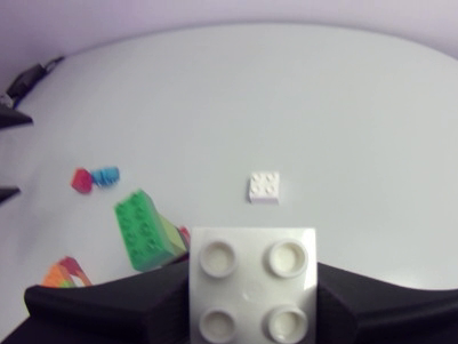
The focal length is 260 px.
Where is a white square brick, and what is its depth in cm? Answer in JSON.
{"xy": [254, 276], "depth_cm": 7.3}
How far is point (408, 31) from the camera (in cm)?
40.9
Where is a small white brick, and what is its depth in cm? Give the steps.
Pixel: (263, 178)
Edge pixels: (249, 188), (279, 188)
Size in the image = 279 − 249 = 30 px
Actual size ≈ 3.2 cm
Depth = focal length × actual size ÷ size in the image = 260 × 3.2 ÷ 30 = 27.7 cm
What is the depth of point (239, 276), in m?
0.073
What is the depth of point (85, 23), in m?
0.573
